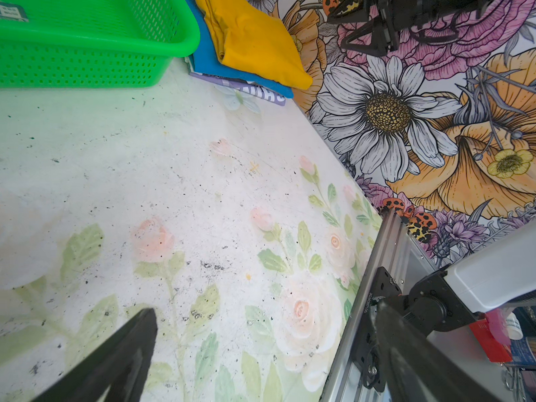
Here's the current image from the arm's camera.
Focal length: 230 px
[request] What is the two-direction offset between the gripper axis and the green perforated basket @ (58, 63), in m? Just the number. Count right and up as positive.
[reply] (-0.211, 0.096)
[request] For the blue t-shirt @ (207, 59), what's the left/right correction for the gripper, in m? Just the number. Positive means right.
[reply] -0.096
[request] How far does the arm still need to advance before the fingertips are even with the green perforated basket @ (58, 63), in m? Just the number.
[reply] 0.203
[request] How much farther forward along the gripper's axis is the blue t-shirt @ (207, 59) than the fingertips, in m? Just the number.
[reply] 0.381
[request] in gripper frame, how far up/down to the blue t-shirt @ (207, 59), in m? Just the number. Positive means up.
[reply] 0.106
